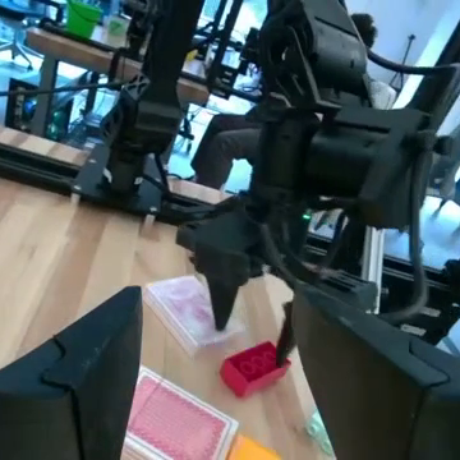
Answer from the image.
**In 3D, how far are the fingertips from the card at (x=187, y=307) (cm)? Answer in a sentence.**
The Euclidean distance from the gripper fingertips to the card at (x=187, y=307) is 34.3 cm.

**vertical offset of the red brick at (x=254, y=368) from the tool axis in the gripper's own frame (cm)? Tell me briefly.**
Move the gripper 18.8 cm down.

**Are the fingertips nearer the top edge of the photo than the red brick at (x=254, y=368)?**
Yes.

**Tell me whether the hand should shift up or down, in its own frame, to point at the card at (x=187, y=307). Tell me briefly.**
Go down.

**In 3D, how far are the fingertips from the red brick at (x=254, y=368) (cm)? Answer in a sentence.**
The Euclidean distance from the gripper fingertips to the red brick at (x=254, y=368) is 29.0 cm.

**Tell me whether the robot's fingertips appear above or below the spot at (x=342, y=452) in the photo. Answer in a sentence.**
The robot's fingertips appear above the spot at (x=342, y=452) in the photo.

